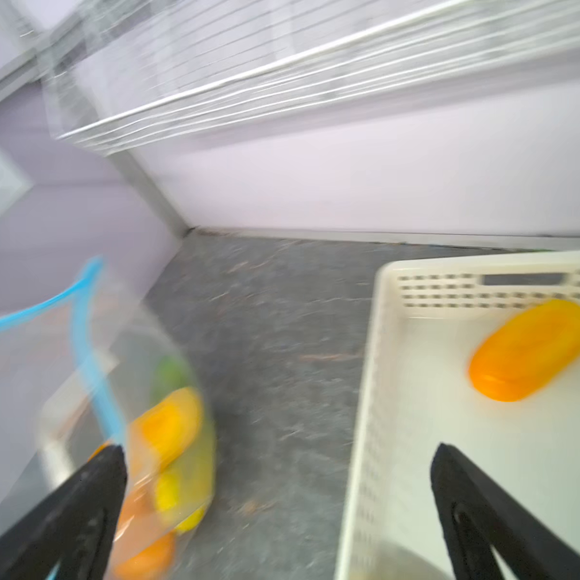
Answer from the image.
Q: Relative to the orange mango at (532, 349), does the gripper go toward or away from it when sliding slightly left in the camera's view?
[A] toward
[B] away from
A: B
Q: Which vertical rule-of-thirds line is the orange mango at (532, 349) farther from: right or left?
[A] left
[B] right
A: A
